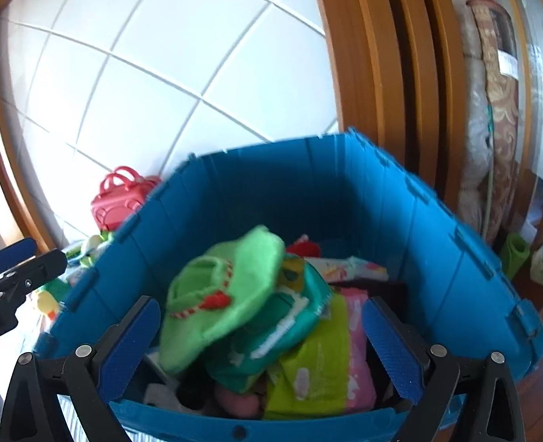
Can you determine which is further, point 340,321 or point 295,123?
point 295,123

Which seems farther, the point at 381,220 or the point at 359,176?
the point at 359,176

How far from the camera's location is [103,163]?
787mm

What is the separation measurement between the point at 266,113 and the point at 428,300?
713 mm

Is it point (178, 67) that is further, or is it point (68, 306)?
point (178, 67)

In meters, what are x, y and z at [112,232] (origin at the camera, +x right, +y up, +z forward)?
(-0.538, -0.036, 0.705)

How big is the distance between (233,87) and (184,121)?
20.1cm

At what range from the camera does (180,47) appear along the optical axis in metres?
0.607

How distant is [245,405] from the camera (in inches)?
6.83

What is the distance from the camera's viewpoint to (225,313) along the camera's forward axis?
200 mm

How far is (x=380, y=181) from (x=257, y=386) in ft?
1.083

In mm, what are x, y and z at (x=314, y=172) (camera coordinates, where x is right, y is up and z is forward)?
(103, 115, 571)

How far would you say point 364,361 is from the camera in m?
0.172

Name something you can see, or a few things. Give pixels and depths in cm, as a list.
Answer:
- blue crate [441,272]: 19.5 cm

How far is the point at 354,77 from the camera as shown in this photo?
58.9cm

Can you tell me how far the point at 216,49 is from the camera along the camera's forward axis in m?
0.624

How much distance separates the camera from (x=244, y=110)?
2.422 ft

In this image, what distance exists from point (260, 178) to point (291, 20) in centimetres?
54.4
